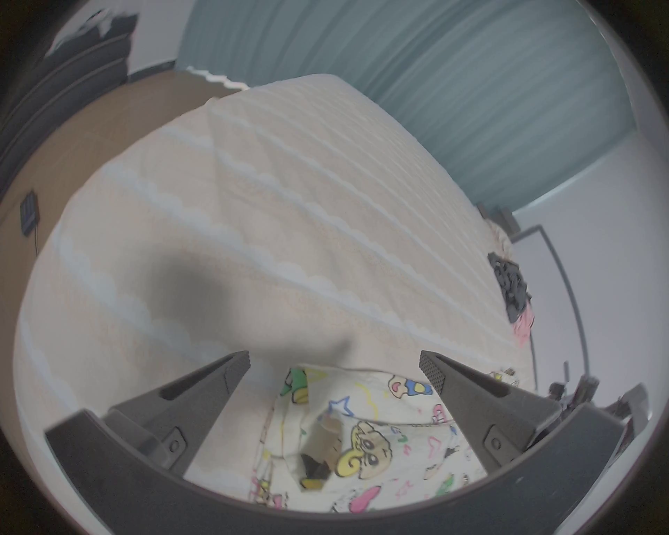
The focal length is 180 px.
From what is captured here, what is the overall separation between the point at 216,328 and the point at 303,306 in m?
0.065

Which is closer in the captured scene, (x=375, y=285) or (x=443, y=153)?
(x=375, y=285)

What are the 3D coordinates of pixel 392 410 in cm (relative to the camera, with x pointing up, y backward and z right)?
(-12.5, -12.9, 5.2)

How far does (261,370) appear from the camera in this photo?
10.5 centimetres

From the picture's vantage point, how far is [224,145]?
6.13 inches

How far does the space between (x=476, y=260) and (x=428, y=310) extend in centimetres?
42.9

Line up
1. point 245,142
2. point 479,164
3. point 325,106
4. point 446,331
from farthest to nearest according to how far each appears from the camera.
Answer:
1. point 479,164
2. point 325,106
3. point 446,331
4. point 245,142

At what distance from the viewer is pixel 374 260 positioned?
206 millimetres

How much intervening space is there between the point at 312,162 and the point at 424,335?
0.268m

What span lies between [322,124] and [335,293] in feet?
1.054

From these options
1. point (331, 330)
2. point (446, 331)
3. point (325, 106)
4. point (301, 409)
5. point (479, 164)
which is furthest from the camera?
point (479, 164)

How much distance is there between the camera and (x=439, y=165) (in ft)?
2.835

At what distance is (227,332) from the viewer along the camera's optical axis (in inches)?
4.09

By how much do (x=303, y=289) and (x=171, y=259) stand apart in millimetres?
101

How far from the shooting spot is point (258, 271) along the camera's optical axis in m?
0.131

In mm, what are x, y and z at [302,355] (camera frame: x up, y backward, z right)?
(-63, -123, -23)

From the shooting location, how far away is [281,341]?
12.0 centimetres

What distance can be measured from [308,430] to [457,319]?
287 mm

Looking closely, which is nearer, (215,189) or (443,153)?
(215,189)

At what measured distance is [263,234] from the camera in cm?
14.5

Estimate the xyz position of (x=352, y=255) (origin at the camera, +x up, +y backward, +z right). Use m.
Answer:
(0.013, -0.190, 0.020)

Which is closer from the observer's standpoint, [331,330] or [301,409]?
[301,409]

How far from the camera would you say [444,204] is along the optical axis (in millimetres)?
501
